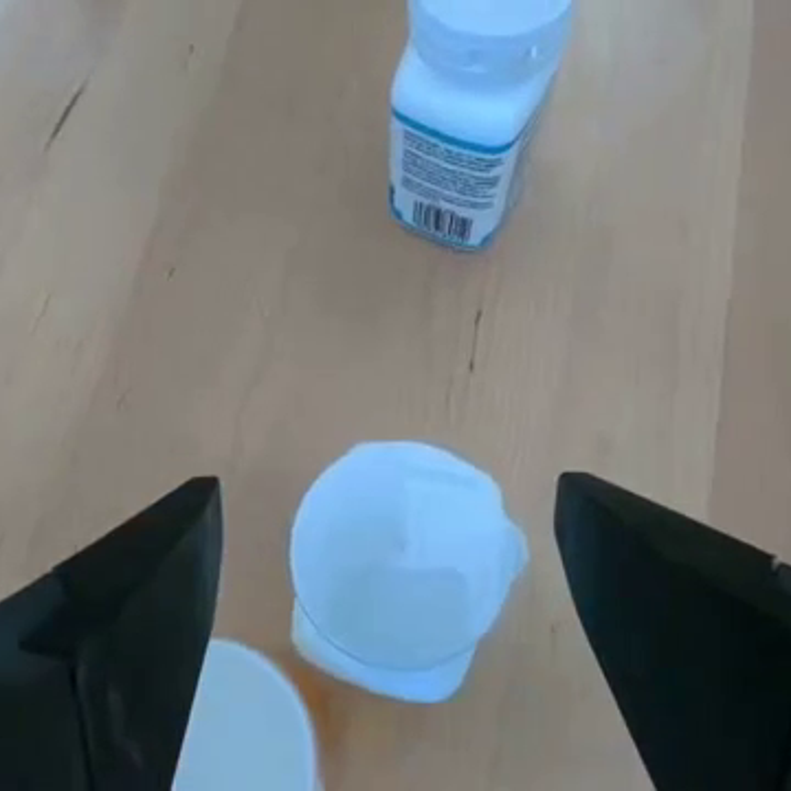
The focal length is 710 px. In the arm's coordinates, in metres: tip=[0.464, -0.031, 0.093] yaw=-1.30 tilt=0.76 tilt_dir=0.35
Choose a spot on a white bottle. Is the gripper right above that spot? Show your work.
White bottle: at (477, 69)
Going straight down, the gripper lands at: (401, 535)
Error right in the picture ≈ 0.021 m
Error up in the picture ≈ 0.110 m
Picture right, in the arm's axes = (cos(yaw), sin(yaw)) = (cos(-1.30), sin(-1.30)) = (0.267, -0.964)
Picture up, in the arm's axes = (-sin(yaw), cos(yaw)) = (0.964, 0.267)
Move = error right × picture right + error up × picture up = 0.021 × (0.267, -0.964) + 0.110 × (0.964, 0.267) = (0.112, 0.009) m
New position = tip + move = (0.464, -0.031) + (0.112, 0.009) = (0.576, -0.022) m
Distance to move = √(0.112² + 0.009²) = 0.112 m
Lined up (within 0.02 m)? 0.112 ≥ 0.02, so no
